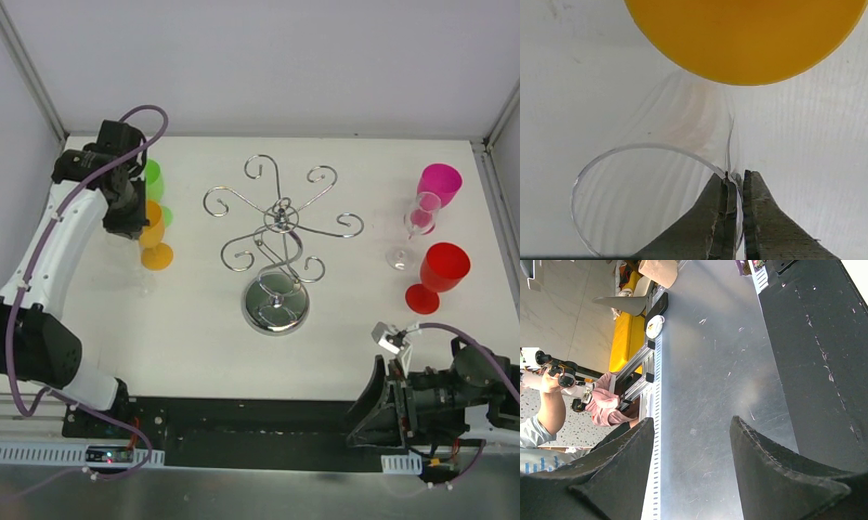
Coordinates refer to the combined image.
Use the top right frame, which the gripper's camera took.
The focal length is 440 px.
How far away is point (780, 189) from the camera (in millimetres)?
375

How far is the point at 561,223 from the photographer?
43.1 centimetres

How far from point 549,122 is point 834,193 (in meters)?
0.248

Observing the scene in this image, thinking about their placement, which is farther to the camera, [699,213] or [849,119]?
[849,119]

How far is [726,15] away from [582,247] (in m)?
0.351

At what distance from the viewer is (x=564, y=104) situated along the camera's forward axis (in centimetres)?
37.0

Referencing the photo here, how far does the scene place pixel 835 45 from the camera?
0.145 m

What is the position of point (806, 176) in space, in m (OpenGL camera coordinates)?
(0.096, -0.040, -0.366)

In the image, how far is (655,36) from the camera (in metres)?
0.155

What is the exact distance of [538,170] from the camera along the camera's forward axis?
406 millimetres

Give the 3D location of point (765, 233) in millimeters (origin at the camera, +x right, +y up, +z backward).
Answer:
(15, -21, -89)

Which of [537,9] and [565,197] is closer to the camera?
[537,9]

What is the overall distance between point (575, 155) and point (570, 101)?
5.1cm

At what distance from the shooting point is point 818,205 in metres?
0.378

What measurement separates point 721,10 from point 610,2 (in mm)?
197

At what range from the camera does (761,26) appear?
14.7 cm
